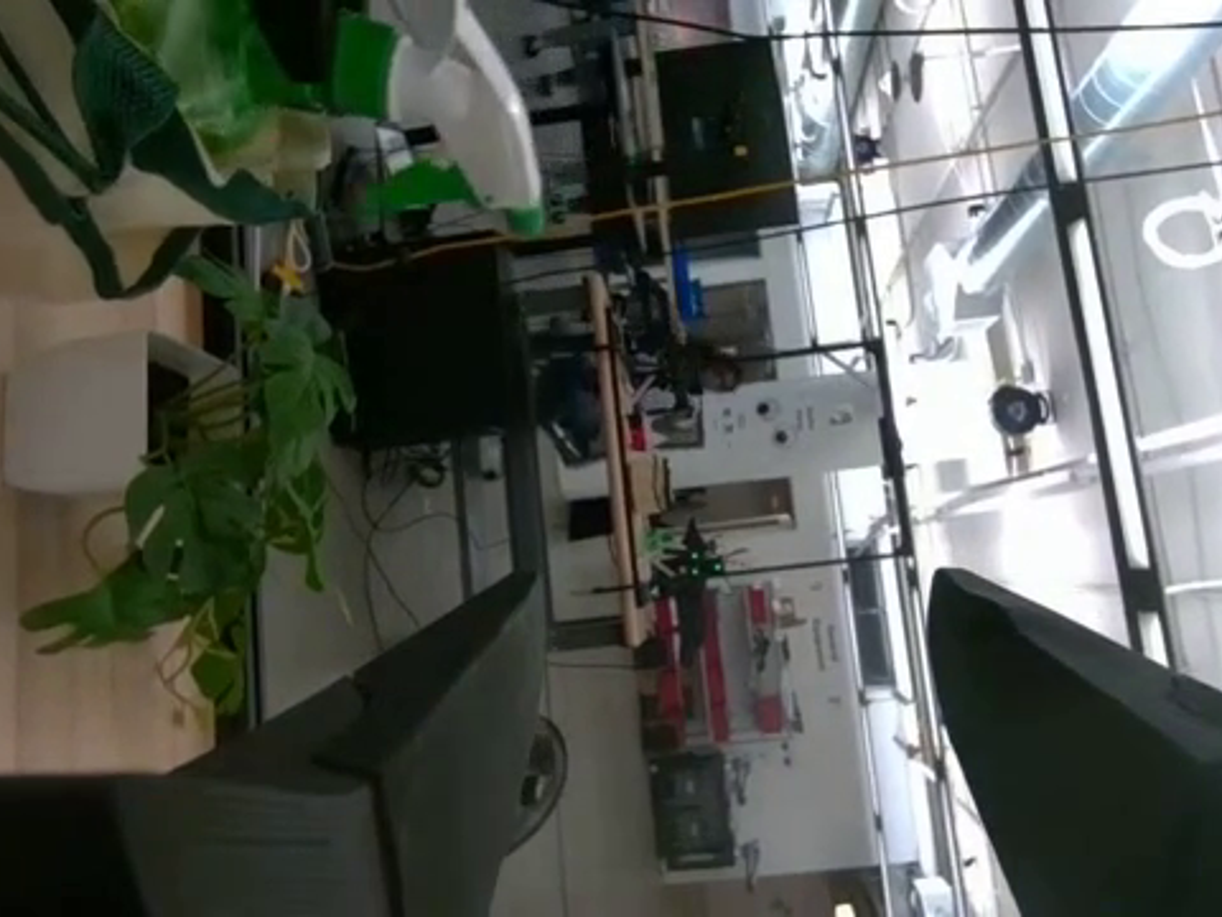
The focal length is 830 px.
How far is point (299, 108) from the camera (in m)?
0.265
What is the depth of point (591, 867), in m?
3.530
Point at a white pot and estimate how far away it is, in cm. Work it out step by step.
Position in the image: (75, 390)
Endpoints: (113, 334), (113, 492)
Size in the image = 492 - 334 = 158 px
Physical size ≈ 6.4 cm
Distance from the camera = focal length · physical size / size in the image = 830 · 6.4 / 158 = 33.6 cm
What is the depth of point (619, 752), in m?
3.781
